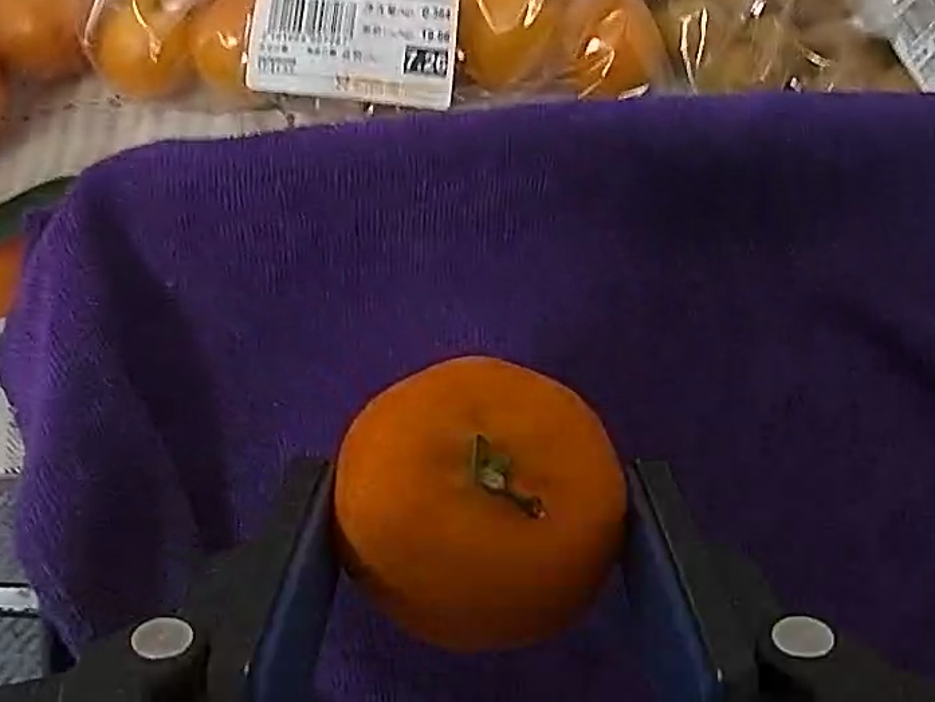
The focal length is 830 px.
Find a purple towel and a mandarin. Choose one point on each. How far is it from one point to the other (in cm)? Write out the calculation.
Purple towel: at (829, 308), depth ≈ 19.2 cm
Mandarin: at (483, 502), depth ≈ 10.1 cm
Difference in the image plane ≈ 8.9 cm
Depth difference = 19.2 − 10.1 = 9.1 cm
Straight-line distance = √(difference in the image plane² + depth difference²) = √(8.9² + 9.1²) = 12.7 cm
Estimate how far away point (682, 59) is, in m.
0.238
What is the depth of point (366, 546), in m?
0.101
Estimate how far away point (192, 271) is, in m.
0.166
